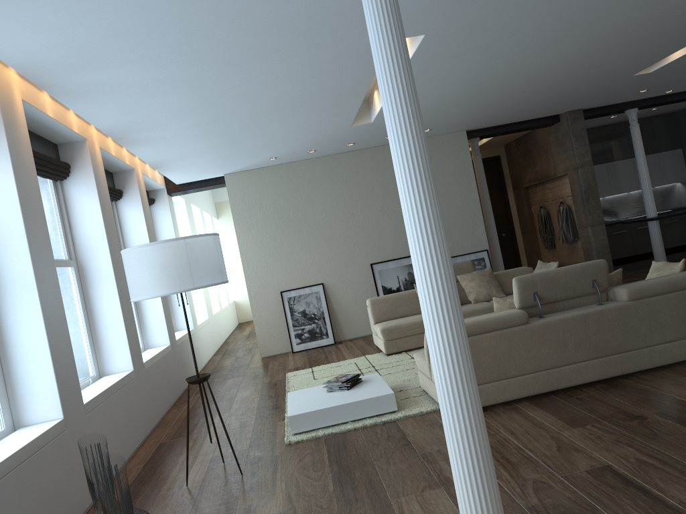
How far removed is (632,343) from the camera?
463cm

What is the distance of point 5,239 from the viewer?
402cm

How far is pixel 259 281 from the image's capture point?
9.49 metres

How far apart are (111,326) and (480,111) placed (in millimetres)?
5705

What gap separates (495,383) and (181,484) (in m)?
2.43

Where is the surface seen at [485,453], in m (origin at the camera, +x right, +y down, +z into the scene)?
(0.61, 0.84, 2.55)

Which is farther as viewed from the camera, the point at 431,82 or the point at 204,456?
the point at 431,82

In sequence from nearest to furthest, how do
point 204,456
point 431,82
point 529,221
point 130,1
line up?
point 130,1 < point 204,456 < point 431,82 < point 529,221

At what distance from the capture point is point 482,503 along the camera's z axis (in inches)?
99.9

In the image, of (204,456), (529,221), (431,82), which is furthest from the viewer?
(529,221)

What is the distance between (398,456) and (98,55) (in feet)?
10.9

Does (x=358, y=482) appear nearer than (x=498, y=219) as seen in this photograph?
Yes

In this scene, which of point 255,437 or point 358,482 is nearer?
point 358,482

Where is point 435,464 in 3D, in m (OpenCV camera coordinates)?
(0.58, 1.30, 3.71)

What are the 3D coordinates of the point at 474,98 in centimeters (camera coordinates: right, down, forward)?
(167, -201, 754)

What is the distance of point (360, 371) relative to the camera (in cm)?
684

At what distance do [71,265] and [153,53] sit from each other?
2533 mm

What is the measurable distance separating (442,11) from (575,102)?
5751mm

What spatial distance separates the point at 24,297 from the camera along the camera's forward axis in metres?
4.03

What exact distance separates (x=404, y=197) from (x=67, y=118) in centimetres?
406

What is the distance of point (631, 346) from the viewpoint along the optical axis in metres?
4.63

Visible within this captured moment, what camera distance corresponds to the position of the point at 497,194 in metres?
13.0

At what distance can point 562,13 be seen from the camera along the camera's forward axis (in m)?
4.91
